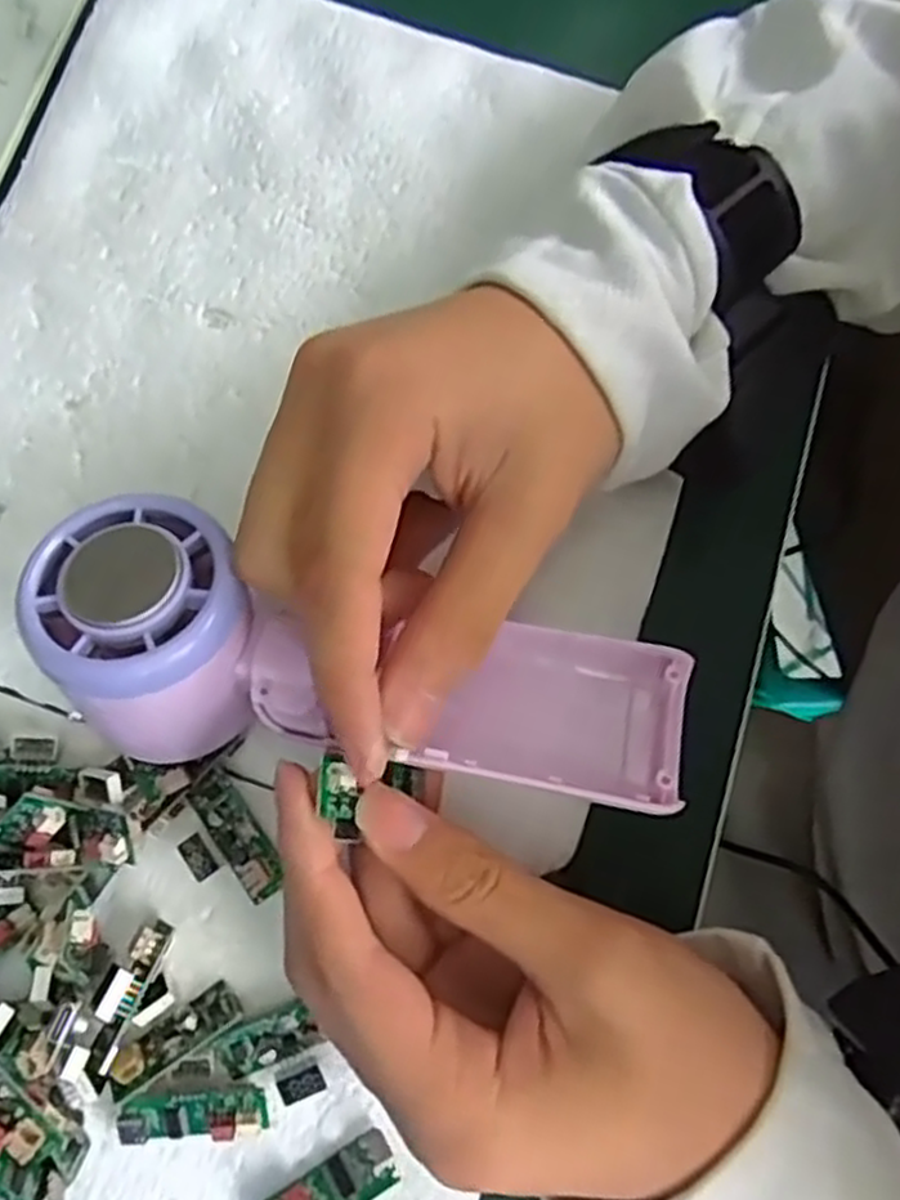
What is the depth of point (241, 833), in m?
0.260
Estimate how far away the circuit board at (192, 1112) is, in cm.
24.6
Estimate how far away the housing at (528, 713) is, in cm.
23.6
